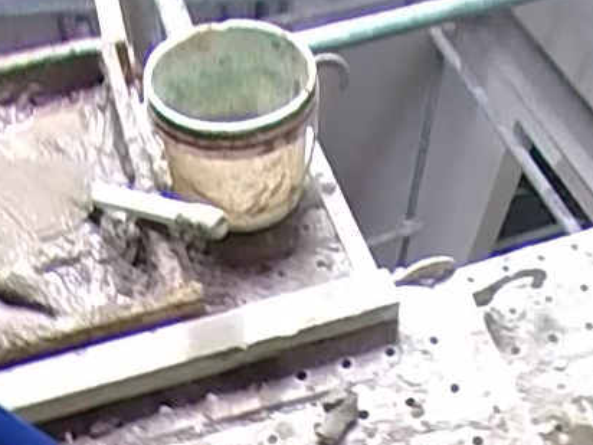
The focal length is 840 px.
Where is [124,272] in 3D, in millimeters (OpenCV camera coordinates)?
(-198, 58, 951)

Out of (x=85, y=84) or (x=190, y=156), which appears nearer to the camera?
(x=190, y=156)

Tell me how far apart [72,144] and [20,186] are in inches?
3.58

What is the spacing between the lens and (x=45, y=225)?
3.288 feet

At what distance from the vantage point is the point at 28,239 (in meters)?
0.999

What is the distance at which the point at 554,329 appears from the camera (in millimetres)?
1004

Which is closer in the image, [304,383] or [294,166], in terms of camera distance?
[304,383]

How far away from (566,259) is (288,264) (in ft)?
1.160

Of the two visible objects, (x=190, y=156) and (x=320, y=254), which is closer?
(x=190, y=156)

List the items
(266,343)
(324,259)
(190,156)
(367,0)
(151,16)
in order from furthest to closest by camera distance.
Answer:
(367,0) → (151,16) → (324,259) → (190,156) → (266,343)

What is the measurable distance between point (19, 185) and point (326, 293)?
43.2 centimetres

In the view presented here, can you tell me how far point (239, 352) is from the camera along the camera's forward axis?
0.851 meters

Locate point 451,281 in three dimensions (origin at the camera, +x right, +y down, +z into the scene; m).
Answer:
(0.190, 0.073, 1.035)

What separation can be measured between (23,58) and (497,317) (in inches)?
27.18

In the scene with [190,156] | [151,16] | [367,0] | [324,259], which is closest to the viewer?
[190,156]

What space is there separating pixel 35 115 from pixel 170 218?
36.2cm

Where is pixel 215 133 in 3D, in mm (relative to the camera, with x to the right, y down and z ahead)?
(-86, -94, 881)

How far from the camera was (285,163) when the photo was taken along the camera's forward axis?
97.6 cm

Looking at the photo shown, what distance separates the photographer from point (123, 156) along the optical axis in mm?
1016

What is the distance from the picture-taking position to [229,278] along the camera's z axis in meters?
0.998

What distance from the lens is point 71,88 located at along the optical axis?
1.114 meters

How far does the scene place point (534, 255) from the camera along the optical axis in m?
1.080

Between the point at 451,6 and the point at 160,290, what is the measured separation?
0.775 meters
